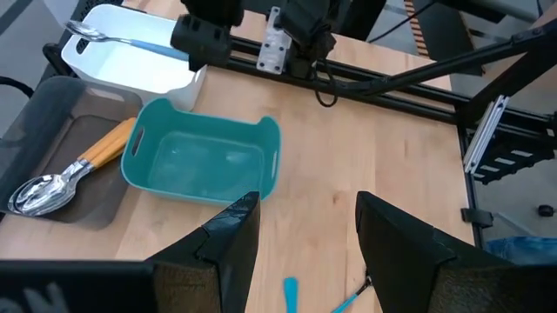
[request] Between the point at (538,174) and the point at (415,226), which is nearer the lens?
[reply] point at (415,226)
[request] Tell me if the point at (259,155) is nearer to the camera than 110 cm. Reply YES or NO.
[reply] YES
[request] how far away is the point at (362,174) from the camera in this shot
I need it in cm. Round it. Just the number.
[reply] 51
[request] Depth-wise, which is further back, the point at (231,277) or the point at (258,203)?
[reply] point at (258,203)
